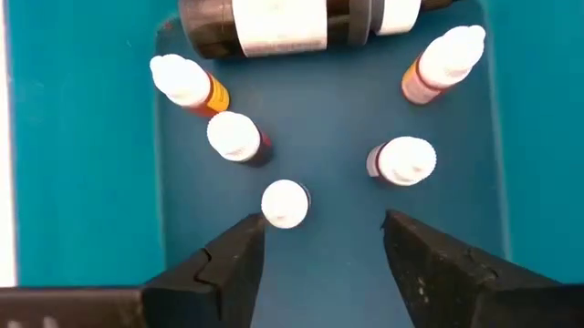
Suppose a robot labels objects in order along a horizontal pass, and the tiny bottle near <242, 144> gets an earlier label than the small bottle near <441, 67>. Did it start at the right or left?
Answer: Left.
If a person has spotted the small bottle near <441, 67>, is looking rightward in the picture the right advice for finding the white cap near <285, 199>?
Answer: No.
